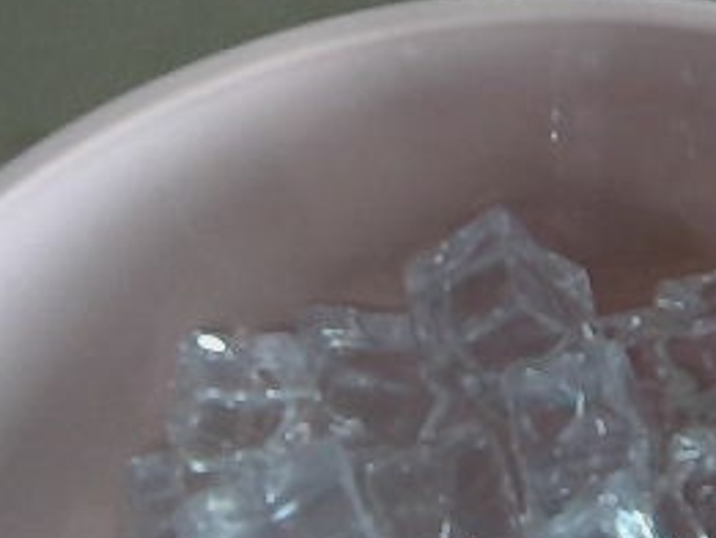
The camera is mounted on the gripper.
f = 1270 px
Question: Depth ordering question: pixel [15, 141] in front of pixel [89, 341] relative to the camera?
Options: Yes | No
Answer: No

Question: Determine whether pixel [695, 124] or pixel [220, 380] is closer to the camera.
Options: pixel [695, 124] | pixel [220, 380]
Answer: pixel [695, 124]

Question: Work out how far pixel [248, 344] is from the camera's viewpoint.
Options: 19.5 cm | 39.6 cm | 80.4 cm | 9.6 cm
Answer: 19.5 cm

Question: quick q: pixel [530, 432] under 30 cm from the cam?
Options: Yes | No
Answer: Yes

